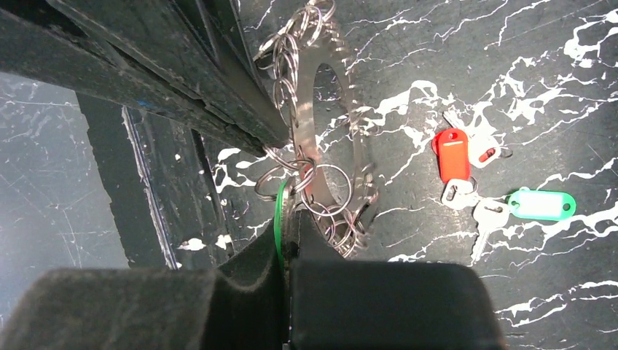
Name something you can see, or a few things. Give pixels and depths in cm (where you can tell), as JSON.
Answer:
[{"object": "red key", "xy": [452, 154], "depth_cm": 24.9}, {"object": "pale green key", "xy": [541, 204], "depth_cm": 24.3}, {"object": "keyring", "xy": [302, 117]}]

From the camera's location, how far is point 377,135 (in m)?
0.268

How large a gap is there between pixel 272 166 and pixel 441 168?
0.478ft

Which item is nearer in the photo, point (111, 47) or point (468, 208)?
point (111, 47)

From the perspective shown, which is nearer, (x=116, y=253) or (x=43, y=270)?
(x=116, y=253)

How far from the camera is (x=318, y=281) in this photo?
3.3cm

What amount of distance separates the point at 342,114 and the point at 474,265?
0.169 m

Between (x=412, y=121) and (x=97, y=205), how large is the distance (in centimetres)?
33.4

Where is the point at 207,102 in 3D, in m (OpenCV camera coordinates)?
(-0.030, -0.022, 0.093)

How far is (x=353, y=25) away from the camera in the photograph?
0.263m

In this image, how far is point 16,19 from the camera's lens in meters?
0.064

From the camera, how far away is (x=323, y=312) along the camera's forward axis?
3.1 cm

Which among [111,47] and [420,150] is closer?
[111,47]

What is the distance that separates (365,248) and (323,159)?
0.087 metres

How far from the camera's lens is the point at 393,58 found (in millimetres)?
259

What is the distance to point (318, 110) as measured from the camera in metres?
0.278

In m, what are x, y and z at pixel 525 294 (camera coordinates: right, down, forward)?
(0.178, 0.096, 0.257)

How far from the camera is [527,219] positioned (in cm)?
25.1
